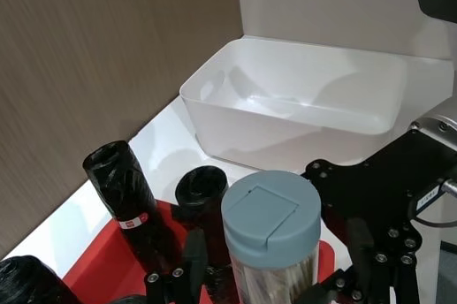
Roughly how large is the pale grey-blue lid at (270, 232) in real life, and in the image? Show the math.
Real span ≈ 4.9 cm
Endpoints: (270, 171), (270, 268)
Span in the image = 268 - 171 = 97 px
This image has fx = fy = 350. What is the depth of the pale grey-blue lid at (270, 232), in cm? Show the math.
Depth = focal length · real span / span in the image = 350 · 4.9 / 97 = 17.7 cm
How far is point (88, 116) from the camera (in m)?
0.520
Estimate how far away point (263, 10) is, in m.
0.820
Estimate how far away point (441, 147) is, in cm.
24.1
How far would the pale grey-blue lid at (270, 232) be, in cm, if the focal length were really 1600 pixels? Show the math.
Depth = focal length · real span / span in the image = 1600 · 4.9 / 97 = 80.8 cm
